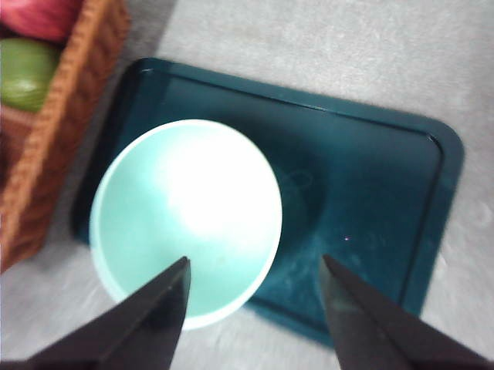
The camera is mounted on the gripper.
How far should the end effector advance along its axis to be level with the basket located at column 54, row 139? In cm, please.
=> Estimated 13.9 centimetres.
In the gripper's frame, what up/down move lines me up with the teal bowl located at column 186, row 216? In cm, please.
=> It's 4.6 centimetres down in the gripper's frame.
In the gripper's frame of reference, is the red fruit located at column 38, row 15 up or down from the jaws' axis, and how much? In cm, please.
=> Shift 9.5 centimetres up.
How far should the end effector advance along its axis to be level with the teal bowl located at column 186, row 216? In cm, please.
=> Estimated 13.2 centimetres.
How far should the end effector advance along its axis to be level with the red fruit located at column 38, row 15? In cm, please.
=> Estimated 17.9 centimetres.
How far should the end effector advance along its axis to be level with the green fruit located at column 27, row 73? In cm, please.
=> Estimated 16.6 centimetres.
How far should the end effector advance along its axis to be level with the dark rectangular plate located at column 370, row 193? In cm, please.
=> Estimated 11.3 centimetres.
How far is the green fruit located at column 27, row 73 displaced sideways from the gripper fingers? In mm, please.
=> 167 millimetres to the left, roughly.
